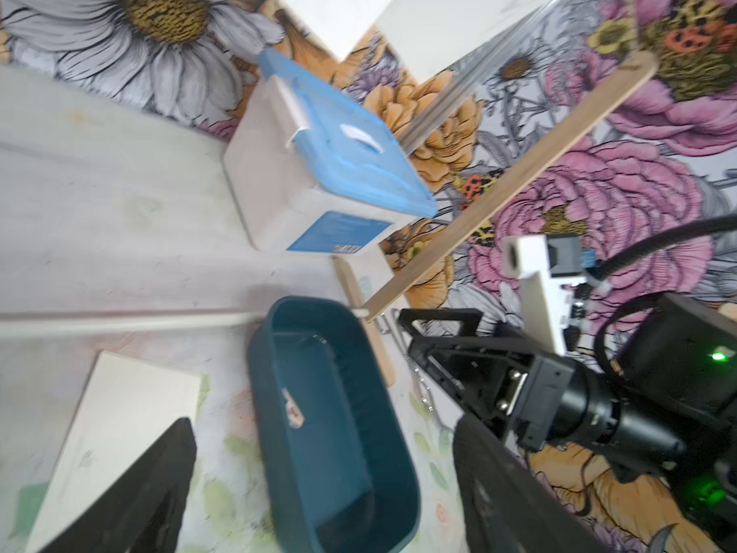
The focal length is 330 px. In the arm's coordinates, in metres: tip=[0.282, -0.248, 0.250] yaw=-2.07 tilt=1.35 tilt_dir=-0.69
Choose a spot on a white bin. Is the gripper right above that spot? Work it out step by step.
White bin: pixel (327, 186)
Where the gripper would land: (102, 543)
Gap right in the picture ≈ 0.068 m
Gap up in the picture ≈ 0.287 m
Picture right, in the arm's axes = (cos(yaw), sin(yaw)) = (cos(-2.07), sin(-2.07)) = (-0.479, -0.878)
Picture up, in the arm's axes = (-sin(yaw), cos(yaw)) = (0.878, -0.479)
Move = gap right × picture right + gap up × picture up = 0.068 × (-0.479, -0.878) + 0.287 × (0.878, -0.479) = (0.219, -0.197) m
Target = tip + move = (0.282, -0.248) + (0.219, -0.197) = (0.501, -0.445) m
Distance to move = √(0.219² + (-0.197)²) = 0.295 m
Lined up (within 0.02 m)? 0.295 ≥ 0.02, so no
